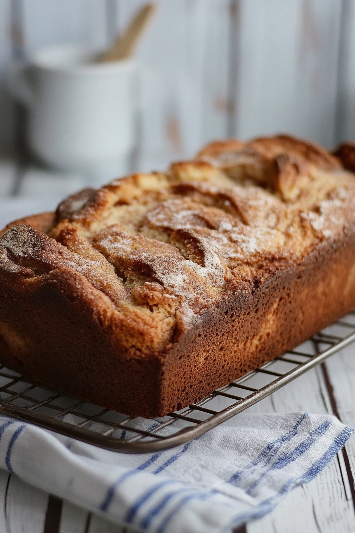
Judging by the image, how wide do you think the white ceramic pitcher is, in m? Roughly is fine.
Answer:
0.12
